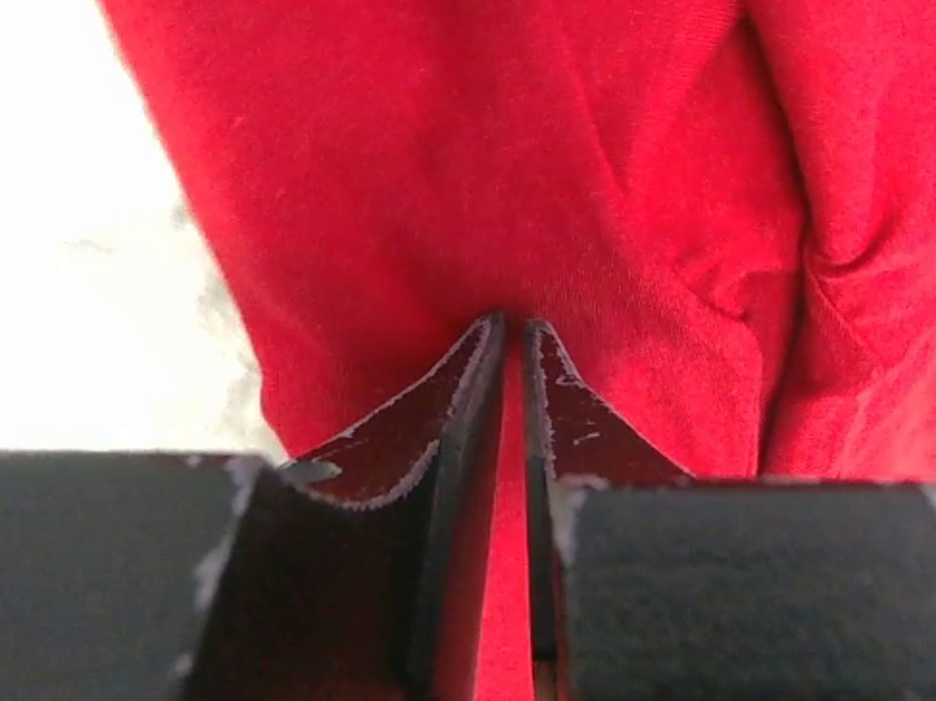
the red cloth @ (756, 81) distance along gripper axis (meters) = 0.04
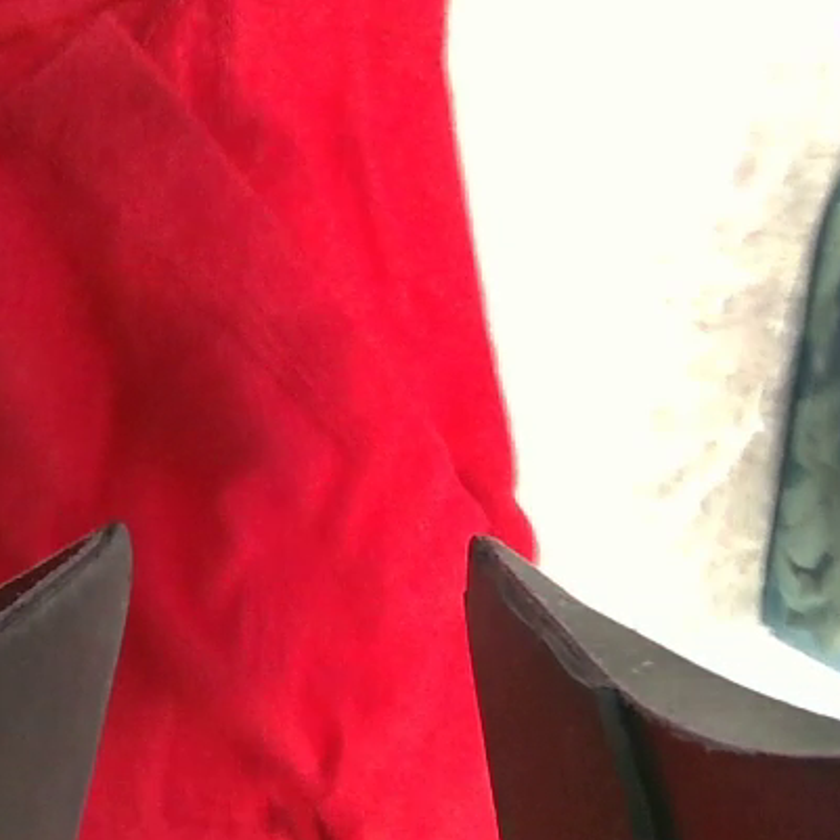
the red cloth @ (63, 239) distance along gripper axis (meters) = 0.06
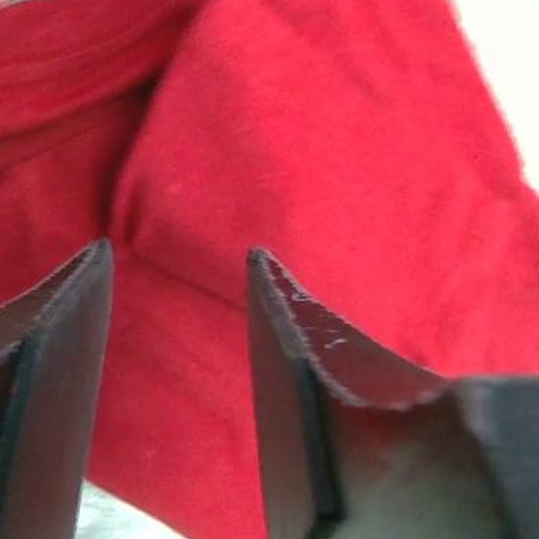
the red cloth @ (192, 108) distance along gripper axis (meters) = 0.06
